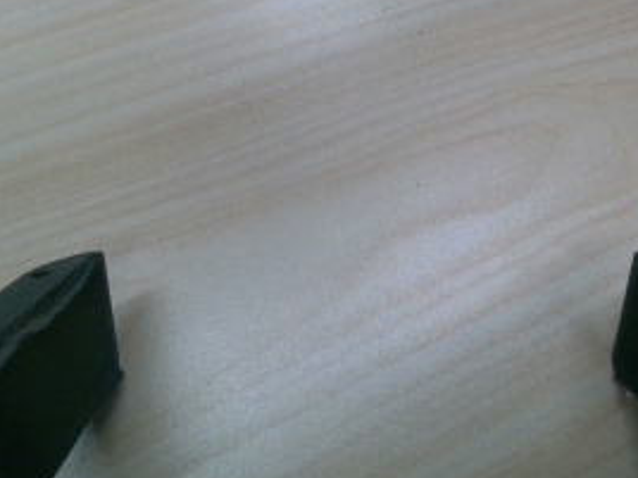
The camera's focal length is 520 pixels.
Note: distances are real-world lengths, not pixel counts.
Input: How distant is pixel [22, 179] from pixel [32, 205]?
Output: 0.7 centimetres
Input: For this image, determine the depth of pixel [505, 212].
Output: 11.1 centimetres
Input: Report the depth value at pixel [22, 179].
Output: 11.4 centimetres
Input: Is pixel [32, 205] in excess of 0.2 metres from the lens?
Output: no
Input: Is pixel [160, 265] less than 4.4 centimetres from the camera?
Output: no
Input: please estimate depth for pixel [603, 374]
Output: 9.7 centimetres
